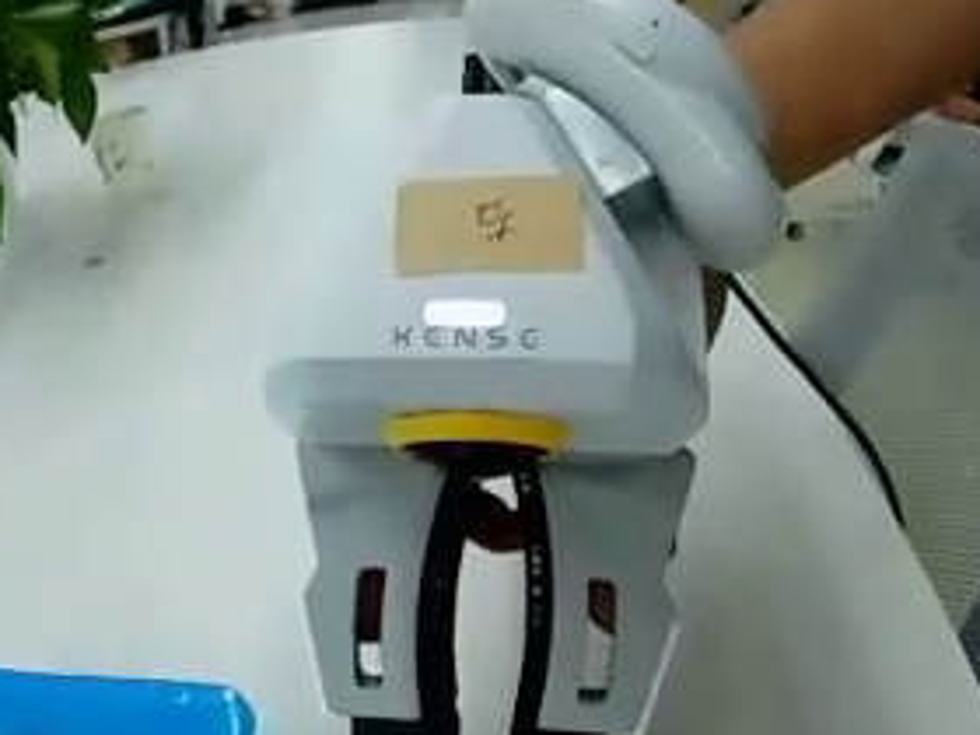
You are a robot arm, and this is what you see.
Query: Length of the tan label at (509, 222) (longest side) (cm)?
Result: around 2.5 centimetres
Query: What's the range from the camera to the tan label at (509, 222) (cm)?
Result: around 9.4 centimetres
